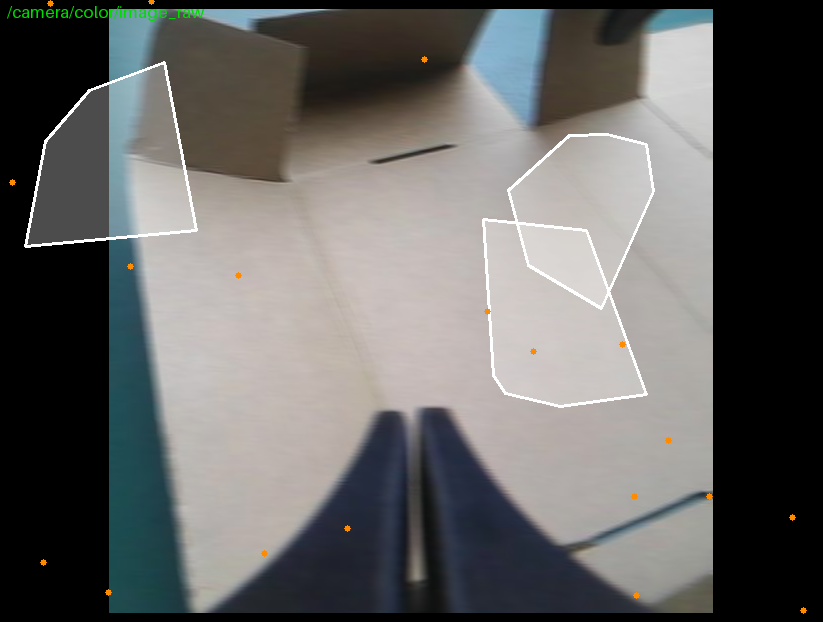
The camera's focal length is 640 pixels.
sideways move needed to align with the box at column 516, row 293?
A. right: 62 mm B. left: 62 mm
A.
